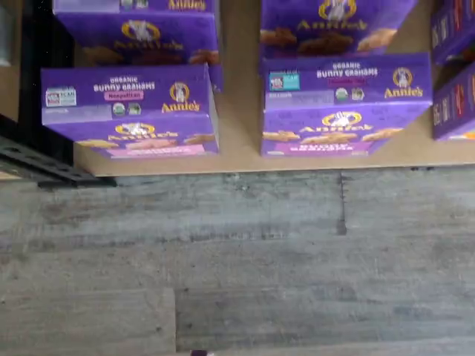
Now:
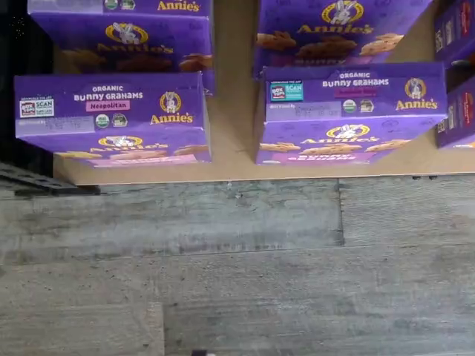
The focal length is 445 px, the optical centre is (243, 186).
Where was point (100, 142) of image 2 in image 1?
[117, 129]
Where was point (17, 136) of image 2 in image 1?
[43, 123]
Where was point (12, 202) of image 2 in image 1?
[35, 193]
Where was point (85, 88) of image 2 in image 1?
[104, 79]
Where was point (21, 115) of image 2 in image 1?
[47, 104]
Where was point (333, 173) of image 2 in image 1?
[334, 164]
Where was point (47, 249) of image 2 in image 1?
[66, 237]
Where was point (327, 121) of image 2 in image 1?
[322, 109]
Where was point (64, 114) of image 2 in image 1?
[85, 103]
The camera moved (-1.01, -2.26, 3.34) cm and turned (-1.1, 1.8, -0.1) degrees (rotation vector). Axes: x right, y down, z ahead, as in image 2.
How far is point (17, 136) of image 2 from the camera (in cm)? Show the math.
In image 1: (43, 123)
Lens distortion: small
Without the rotation = (43, 123) rotated by (1.1, -1.8, 0.1) degrees = (25, 113)
Parallax in y = 113 - 136 = -23 px
Pixels from centre = 113 - 186 = -73 px
Depth = (focal length * move down - pixels from centre * move ahead) / parallax = (445 * (-2.26) - (-73) * 3.34) / (-23) = (-1005.7 - (-243.82)) / (-23) = -761.88 / (-23) = 33.1 cm
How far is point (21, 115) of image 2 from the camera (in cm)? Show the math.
In image 1: (47, 104)
Lens distortion: small
Without the rotation = (47, 104) rotated by (1.1, -1.8, 0.1) degrees = (29, 94)
Parallax in y = 94 - 115 = -21 px
Pixels from centre = 94 - 186 = -92 px
Depth = (focal length * move down - pixels from centre * move ahead) / parallax = (445 * (-2.26) - (-92) * 3.34) / (-21) = (-1005.7 - (-307.28)) / (-21) = -698.42 / (-21) = 33.3 cm
